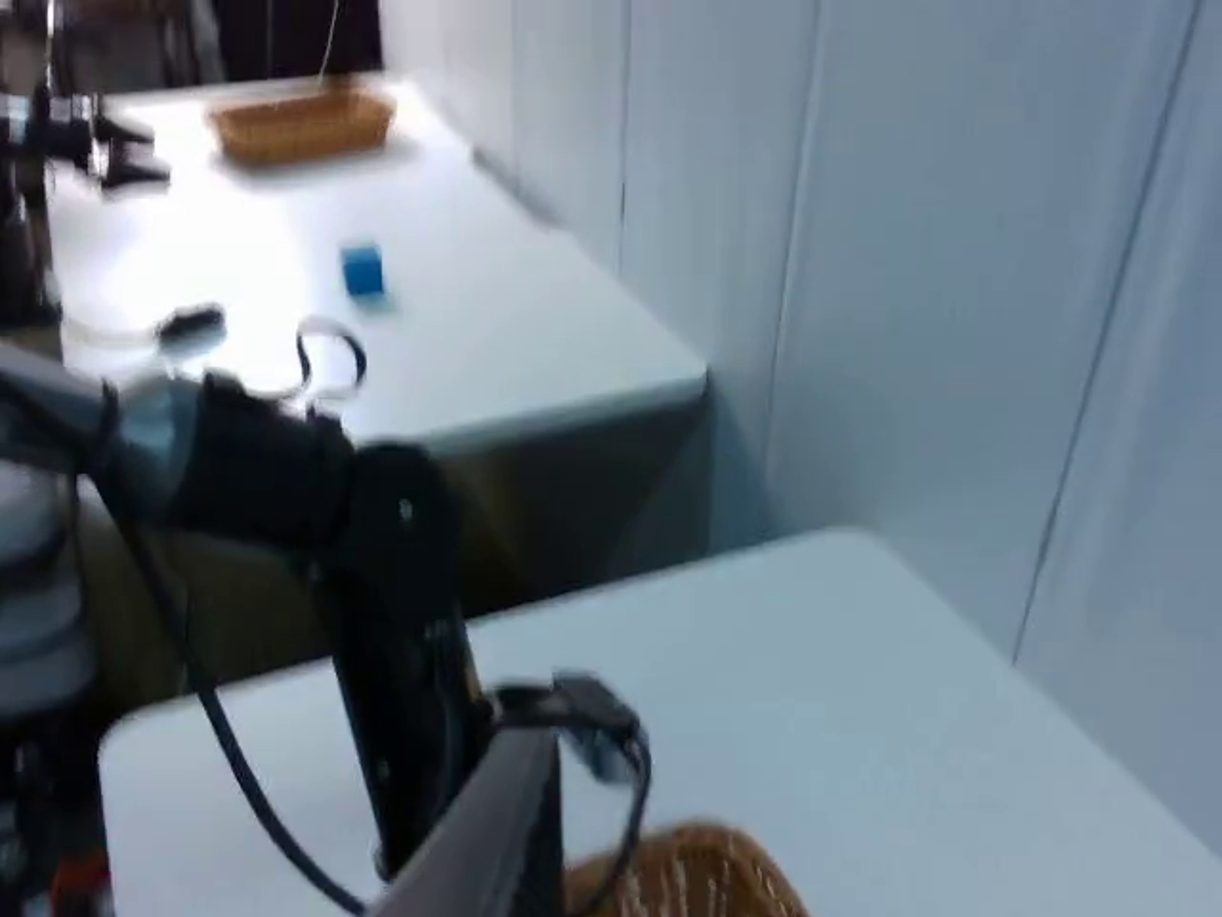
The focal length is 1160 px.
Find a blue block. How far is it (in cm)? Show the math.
Pixel: (361, 268)
Edge pixels: (359, 247), (366, 299)
Span in the image = sqrt((366 - 359)^2 + (299 - 247)^2) = 52 px
Physical span ≈ 6.6 cm
Distance = focal length * physical span / span in the image = 1160 * 6.6 / 52 = 147.2 cm
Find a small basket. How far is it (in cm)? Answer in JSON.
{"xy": [302, 123], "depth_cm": 210.2}
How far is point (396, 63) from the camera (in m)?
2.42
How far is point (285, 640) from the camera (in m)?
1.62
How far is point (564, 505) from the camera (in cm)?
157.4
